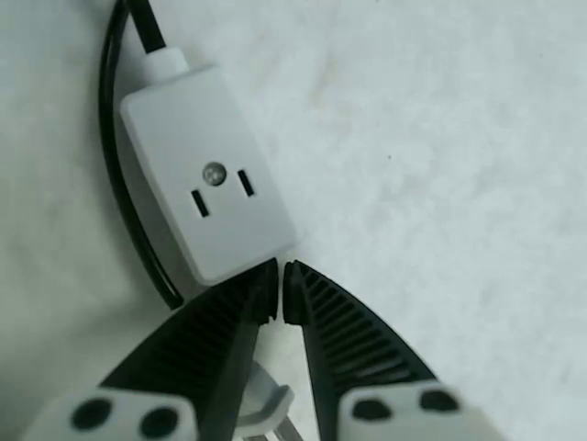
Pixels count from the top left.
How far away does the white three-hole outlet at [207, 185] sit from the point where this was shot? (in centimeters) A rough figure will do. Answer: about 11 cm
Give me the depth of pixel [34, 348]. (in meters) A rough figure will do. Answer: about 0.11 m
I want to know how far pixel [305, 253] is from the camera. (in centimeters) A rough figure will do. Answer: about 13 cm
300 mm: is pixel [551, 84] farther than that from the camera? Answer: no
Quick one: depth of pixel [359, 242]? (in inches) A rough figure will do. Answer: about 5 in
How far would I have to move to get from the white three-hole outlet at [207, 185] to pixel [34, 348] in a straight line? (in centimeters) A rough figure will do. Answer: about 7 cm
